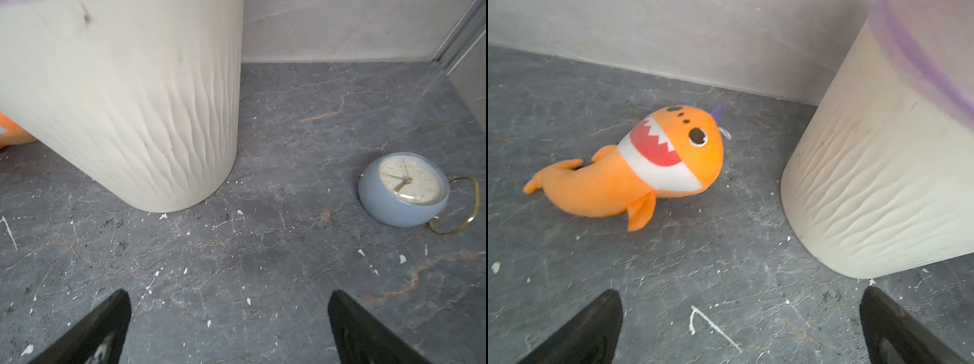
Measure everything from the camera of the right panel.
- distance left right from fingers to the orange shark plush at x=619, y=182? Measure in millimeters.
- Left by 130 mm.
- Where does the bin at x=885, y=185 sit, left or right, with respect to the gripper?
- Right.
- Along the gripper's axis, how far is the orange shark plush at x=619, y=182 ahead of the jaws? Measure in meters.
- 0.170 m.
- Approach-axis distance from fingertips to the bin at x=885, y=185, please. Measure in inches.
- 4.8 in.
